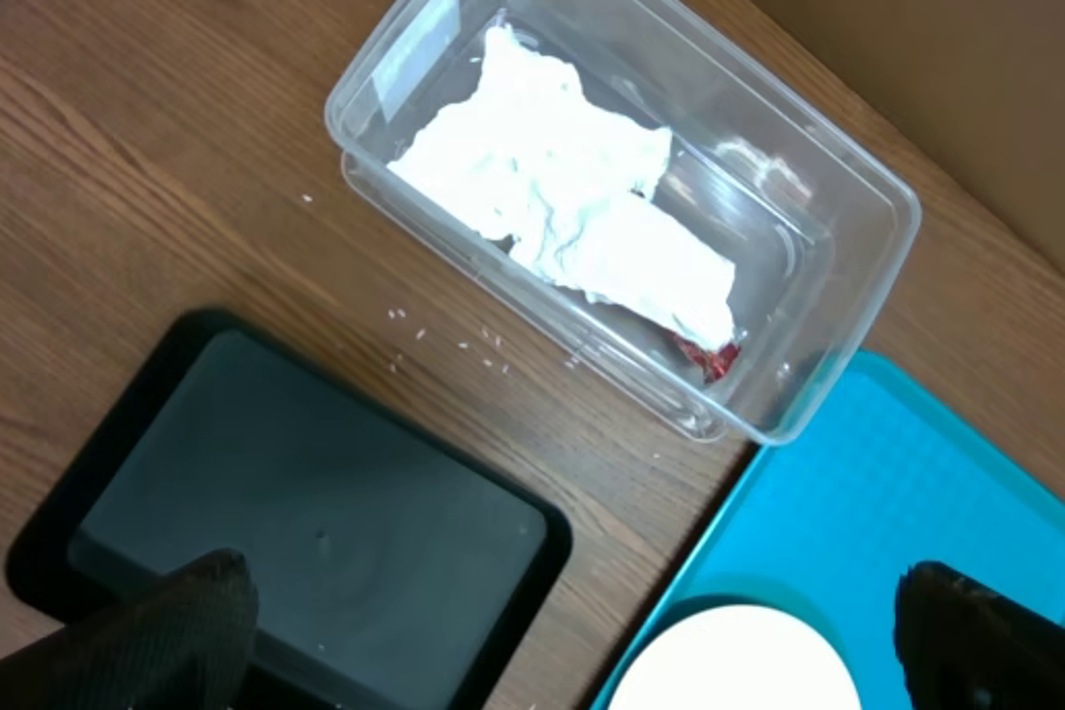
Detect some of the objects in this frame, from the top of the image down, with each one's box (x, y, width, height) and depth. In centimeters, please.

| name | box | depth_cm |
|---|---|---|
| white crumpled tissue | [389, 27, 345, 323] | 44.9 |
| red wrapper | [672, 333, 68, 52] | 43.4 |

